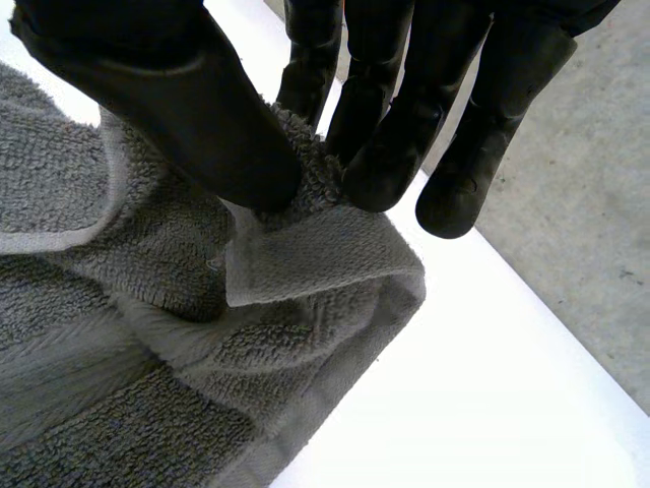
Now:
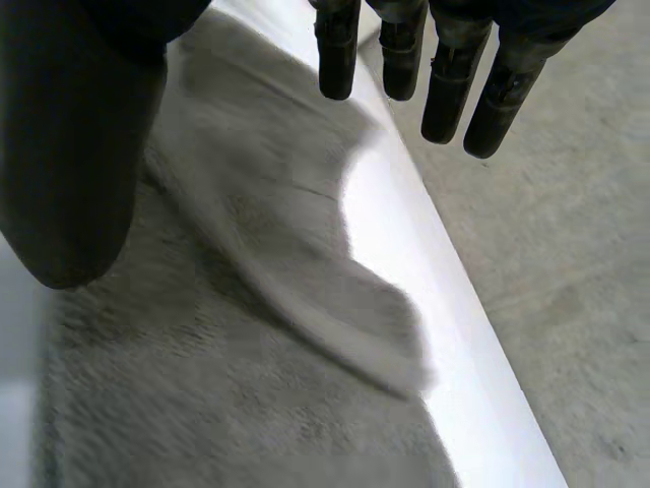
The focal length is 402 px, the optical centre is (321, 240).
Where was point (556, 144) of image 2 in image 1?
out of view
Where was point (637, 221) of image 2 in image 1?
out of view
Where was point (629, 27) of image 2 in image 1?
out of view
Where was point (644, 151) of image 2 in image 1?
out of view
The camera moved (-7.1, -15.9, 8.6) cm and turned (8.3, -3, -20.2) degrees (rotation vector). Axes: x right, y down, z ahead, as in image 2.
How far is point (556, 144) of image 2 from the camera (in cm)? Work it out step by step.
Match in image 1: out of view, so can't triangulate
Depth by eye: about 57.5 cm
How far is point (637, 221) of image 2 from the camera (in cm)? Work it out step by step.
Match in image 1: out of view, so can't triangulate
Depth by eye: about 50.7 cm
